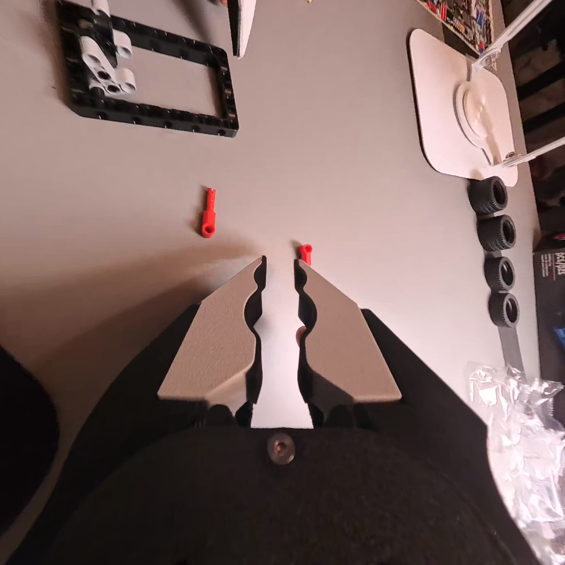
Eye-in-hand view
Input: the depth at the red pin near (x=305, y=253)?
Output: 6.9 inches
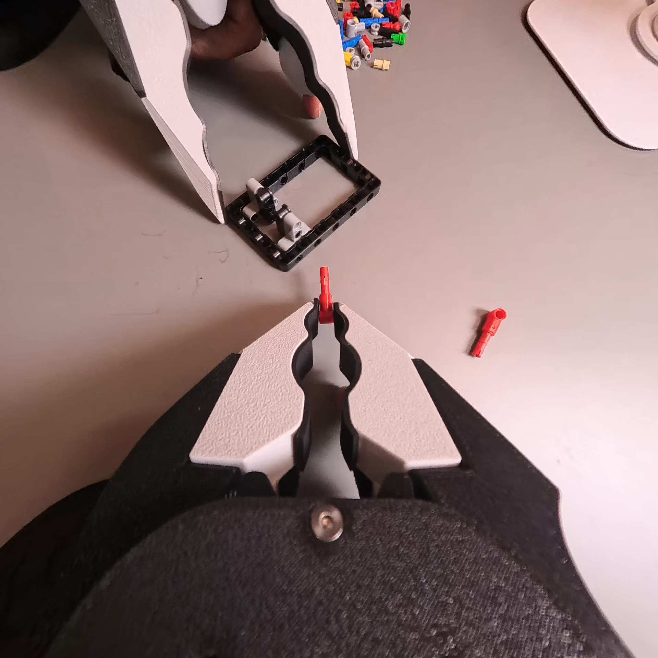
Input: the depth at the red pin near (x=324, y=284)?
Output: 5.8 inches
